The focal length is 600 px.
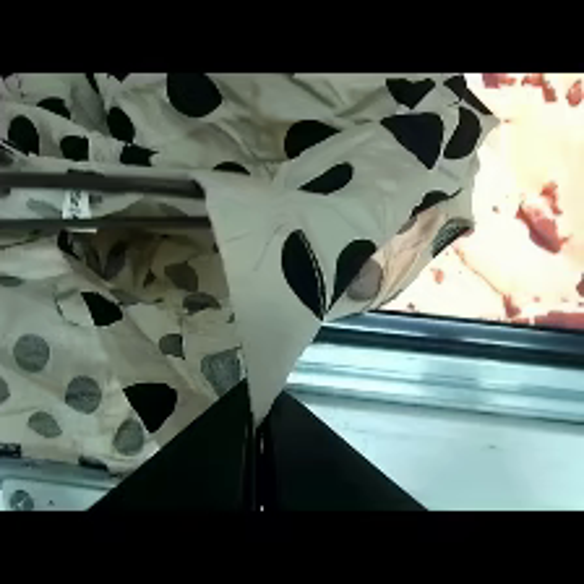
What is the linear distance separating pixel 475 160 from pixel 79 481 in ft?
1.186

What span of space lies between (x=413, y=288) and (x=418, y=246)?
0.123 ft

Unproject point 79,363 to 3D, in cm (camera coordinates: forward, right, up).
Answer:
(44.6, -13.0, -3.0)

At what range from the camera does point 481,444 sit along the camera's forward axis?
42.6cm

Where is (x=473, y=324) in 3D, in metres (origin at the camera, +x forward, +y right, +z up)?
(0.404, 0.148, -0.001)

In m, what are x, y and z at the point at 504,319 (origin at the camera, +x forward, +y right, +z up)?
(0.400, 0.167, 0.003)

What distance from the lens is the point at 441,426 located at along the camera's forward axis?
42.7 cm

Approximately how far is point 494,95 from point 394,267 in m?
0.115

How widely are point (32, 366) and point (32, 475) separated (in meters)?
0.089

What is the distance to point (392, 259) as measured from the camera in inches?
14.72

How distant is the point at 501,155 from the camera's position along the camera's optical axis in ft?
1.199

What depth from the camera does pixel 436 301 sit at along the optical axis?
40.2 centimetres

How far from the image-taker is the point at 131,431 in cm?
45.2

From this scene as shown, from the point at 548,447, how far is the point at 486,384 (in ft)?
0.209

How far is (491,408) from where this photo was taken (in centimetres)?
41.9

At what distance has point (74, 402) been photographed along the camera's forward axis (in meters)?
0.449

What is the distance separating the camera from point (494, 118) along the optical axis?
321 mm

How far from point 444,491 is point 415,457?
0.110ft
